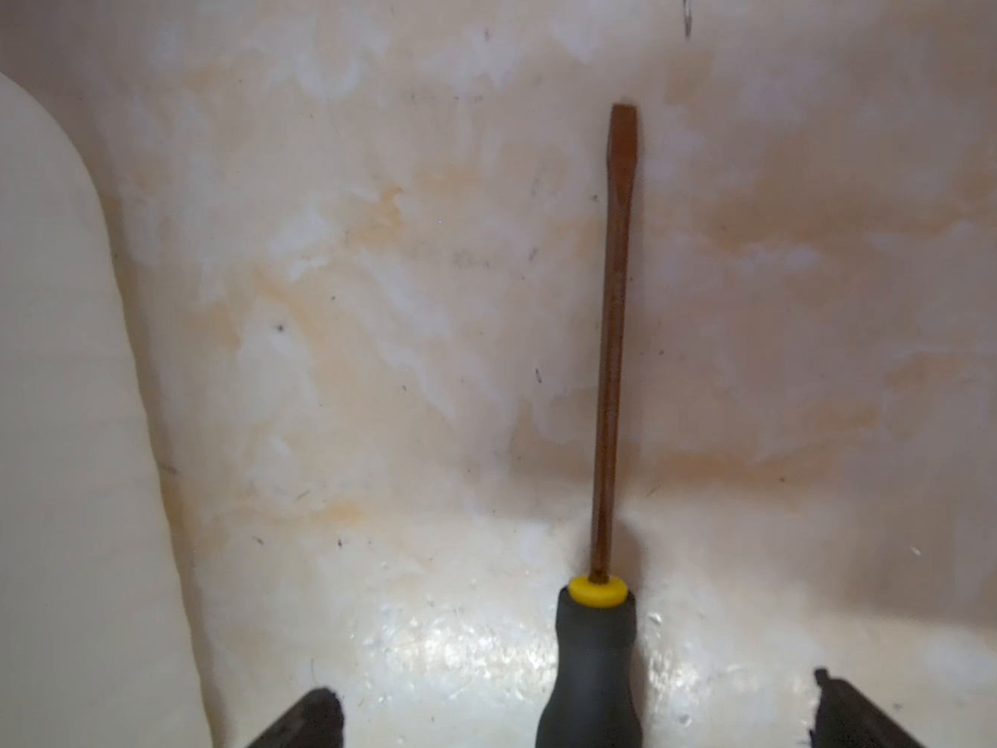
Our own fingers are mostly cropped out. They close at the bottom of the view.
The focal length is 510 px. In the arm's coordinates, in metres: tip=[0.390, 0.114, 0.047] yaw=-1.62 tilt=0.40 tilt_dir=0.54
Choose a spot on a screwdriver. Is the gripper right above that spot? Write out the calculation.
Screwdriver: at (590, 730)
Where the gripper would land: (606, 684)
Gap right in the picture ≈ -0.004 m
Gap up in the picture ≈ -0.009 m
Picture right, in the arm's axes = (cos(yaw), sin(yaw)) = (cos(-1.62), sin(-1.62)) = (-0.049, -0.999)
Picture up, in the arm's axes = (-sin(yaw), cos(yaw)) = (0.999, -0.049)
Move = gap right · picture right + gap up · picture up = -0.004 · (-0.049, -0.999) + (-0.009) · (0.999, -0.049) = (-0.009, 0.004) m
New position = tip + move = (0.390, 0.114) + (-0.009, 0.004) = (0.381, 0.118) m
Distance to move = √((-0.009)² + 0.004²) = 0.010 m
Lined up (within 0.02 m)? 0.010 < 0.02, so yes
